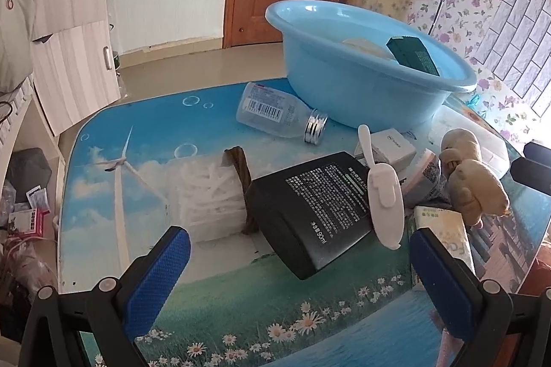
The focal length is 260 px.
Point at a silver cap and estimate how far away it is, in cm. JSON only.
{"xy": [317, 120], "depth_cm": 22.2}
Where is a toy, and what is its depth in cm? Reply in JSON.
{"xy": [475, 190], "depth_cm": 18.0}
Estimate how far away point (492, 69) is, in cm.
106.3
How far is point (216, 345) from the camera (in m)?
0.109
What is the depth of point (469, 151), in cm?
21.0
